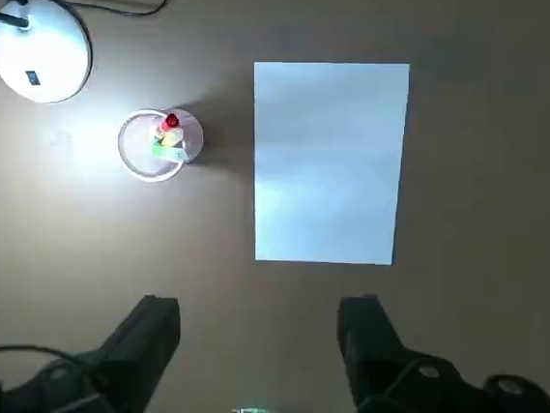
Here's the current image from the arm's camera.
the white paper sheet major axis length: 293 mm.
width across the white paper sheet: 209 mm.
